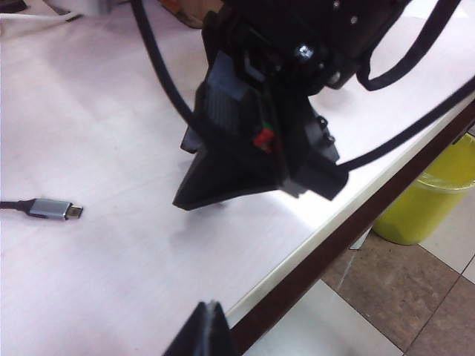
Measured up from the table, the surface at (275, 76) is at 8.5 cm.
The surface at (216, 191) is 3.4 cm above the table.
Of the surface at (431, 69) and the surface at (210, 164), the surface at (210, 164) is higher.
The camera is 16.8 cm above the table.
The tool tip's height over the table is 7.1 cm.
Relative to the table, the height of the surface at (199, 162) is 4.7 cm.
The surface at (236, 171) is 4.8 cm above the table.
